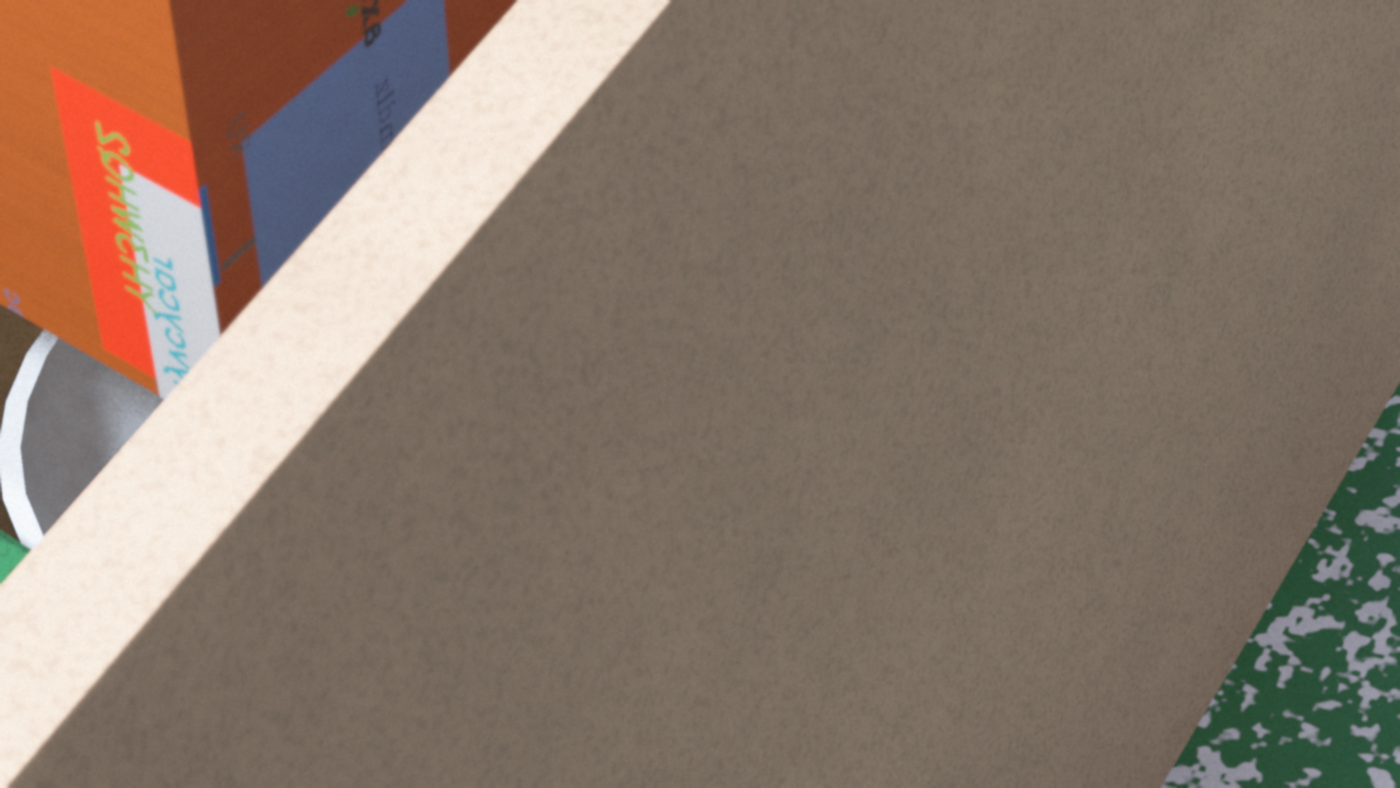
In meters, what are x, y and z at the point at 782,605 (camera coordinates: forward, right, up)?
(0.403, 0.009, -0.024)

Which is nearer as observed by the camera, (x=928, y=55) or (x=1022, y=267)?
(x=928, y=55)

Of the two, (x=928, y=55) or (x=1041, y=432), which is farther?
(x=1041, y=432)

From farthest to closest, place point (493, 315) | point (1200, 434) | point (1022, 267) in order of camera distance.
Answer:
1. point (1200, 434)
2. point (1022, 267)
3. point (493, 315)

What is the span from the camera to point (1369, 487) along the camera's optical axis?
1.913 ft

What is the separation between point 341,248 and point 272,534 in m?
0.030

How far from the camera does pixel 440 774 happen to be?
1.128ft

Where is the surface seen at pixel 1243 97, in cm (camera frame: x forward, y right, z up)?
(49.1, 7.4, 4.0)

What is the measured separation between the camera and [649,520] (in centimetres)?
36.8

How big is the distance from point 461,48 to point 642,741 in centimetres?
8.2

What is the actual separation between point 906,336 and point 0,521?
0.224 metres

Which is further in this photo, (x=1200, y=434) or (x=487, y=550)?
(x=1200, y=434)

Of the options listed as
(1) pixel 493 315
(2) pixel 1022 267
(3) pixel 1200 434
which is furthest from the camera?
(3) pixel 1200 434

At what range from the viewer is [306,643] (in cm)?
31.6

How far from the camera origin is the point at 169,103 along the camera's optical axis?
1.201 ft

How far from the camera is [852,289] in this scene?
1.299 feet

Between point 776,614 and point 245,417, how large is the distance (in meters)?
0.108

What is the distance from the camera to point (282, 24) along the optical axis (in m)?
0.373

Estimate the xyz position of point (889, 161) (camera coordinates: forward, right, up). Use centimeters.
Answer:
(39.5, 2.1, 2.5)

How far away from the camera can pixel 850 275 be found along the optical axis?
394 mm

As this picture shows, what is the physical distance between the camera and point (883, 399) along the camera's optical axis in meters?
0.412

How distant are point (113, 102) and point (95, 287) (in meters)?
0.034

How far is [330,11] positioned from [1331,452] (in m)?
0.246
